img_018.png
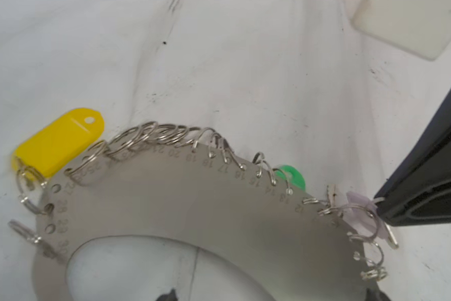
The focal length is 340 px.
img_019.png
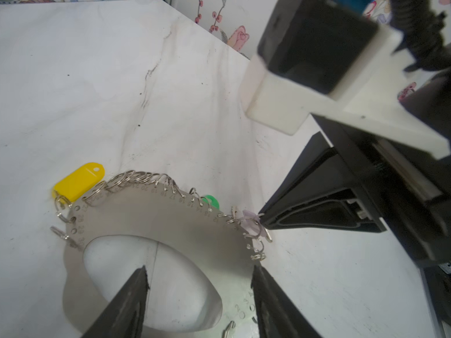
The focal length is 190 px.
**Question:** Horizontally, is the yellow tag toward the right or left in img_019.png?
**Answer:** left

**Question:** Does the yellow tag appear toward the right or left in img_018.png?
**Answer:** left

